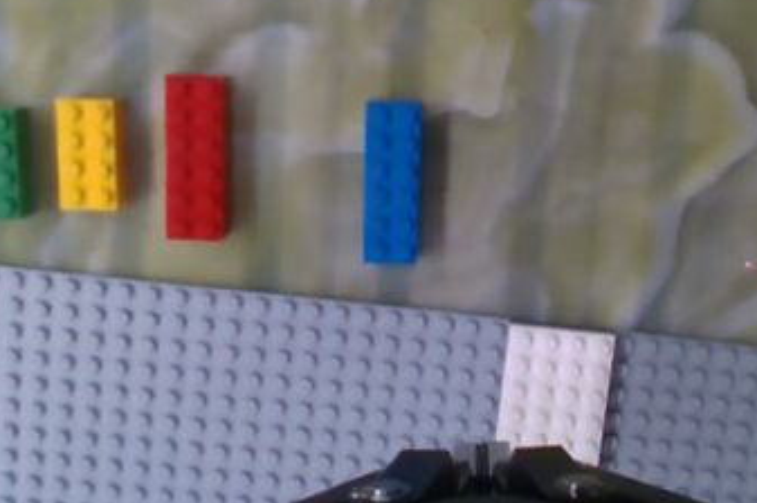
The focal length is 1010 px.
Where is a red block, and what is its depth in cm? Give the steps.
Pixel: (196, 93)
Endpoints: (198, 77), (198, 239)
Size in pixels = 239 - 77 = 162 px
Real size ≈ 4.7 cm
Depth = focal length × real size / size in pixels = 1010 × 4.7 / 162 = 29.3 cm
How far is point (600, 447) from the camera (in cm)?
31.7
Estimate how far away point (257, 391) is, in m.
0.311
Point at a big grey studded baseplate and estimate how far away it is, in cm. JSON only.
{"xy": [731, 423], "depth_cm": 31.8}
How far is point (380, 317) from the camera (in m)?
0.309
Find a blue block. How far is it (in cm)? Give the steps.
Pixel: (391, 115)
Endpoints: (391, 264), (395, 102)
Size in pixels = √((395 - 391)² + (264 - 102)²) = 162 px
Real size ≈ 4.8 cm
Depth = focal length × real size / size in pixels = 1010 × 4.8 / 162 = 29.9 cm
